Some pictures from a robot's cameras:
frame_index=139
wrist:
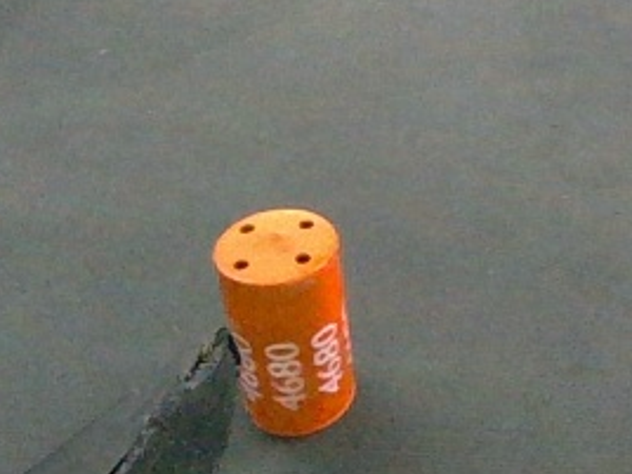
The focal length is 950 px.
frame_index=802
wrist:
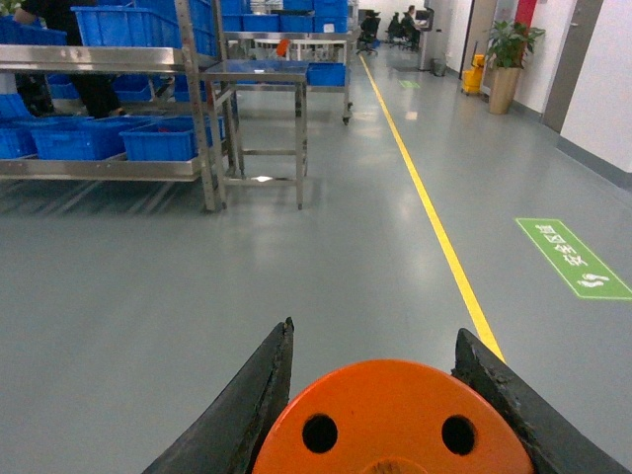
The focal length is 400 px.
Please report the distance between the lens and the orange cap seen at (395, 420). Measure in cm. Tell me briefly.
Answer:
6.4 centimeters.
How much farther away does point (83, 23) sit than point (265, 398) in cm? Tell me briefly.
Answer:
168.5 centimeters farther.
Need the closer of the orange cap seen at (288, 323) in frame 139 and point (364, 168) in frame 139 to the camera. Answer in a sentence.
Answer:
The orange cap seen at (288, 323) in frame 139 is closer.
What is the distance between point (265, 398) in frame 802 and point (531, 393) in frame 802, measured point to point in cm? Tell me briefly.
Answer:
Straight line: 5.0 centimeters.
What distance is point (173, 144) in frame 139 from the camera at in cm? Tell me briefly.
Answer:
Close to 59.9 centimeters.
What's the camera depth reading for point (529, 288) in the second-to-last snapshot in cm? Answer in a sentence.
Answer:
Its depth is about 45.3 centimeters.
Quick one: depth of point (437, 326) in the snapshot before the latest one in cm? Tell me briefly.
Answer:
Close to 43.7 centimeters.
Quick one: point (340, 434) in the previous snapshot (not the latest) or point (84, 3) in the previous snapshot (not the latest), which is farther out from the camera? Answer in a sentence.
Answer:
That's point (84, 3) in the previous snapshot (not the latest).
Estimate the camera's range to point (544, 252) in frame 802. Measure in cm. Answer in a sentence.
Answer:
It's about 205.0 centimeters away.
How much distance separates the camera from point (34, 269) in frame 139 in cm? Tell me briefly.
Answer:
50.2 centimeters or so.
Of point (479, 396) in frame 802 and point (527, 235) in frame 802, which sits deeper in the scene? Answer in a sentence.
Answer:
Point (527, 235) in frame 802 is more distant.
